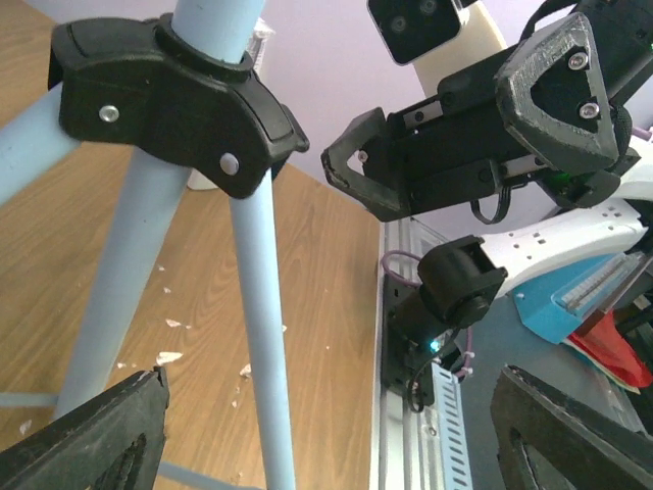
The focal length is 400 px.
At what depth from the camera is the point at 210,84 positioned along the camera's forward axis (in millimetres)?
102

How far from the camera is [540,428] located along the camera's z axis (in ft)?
0.241

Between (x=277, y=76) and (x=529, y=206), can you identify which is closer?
(x=277, y=76)

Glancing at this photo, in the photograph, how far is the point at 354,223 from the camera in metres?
0.658

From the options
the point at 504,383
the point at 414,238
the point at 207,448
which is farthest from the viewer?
the point at 414,238

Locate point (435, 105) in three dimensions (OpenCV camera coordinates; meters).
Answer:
(0.062, -0.081, 0.226)

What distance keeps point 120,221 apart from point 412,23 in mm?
178

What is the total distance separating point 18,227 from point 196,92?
0.333 m

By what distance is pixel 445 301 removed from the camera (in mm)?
434

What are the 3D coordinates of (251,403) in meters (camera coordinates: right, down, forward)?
(-0.064, 0.135, 0.348)

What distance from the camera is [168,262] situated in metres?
0.402

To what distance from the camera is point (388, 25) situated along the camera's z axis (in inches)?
8.49

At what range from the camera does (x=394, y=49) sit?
22.1 centimetres

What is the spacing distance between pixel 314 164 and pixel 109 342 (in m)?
0.598

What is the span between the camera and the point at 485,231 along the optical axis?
786 millimetres

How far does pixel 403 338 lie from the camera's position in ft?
1.633

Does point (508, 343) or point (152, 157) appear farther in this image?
point (508, 343)

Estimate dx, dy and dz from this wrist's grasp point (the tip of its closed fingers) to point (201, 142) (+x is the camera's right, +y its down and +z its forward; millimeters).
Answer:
(-35, -64, 15)

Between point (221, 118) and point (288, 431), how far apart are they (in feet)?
0.408

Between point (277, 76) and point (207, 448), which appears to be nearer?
point (207, 448)

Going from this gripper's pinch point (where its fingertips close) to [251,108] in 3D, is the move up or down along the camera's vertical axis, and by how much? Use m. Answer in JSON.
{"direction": "up", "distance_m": 0.071}

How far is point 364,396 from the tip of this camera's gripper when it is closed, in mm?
352

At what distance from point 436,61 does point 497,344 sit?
0.527m

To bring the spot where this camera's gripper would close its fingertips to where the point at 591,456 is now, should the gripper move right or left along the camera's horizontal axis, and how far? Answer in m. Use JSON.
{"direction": "right", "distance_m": 0.039}

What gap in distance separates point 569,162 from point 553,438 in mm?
132

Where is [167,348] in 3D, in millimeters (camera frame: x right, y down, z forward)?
(-134, 85, 341)

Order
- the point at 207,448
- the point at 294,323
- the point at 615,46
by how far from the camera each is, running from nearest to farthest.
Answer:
1. the point at 615,46
2. the point at 207,448
3. the point at 294,323
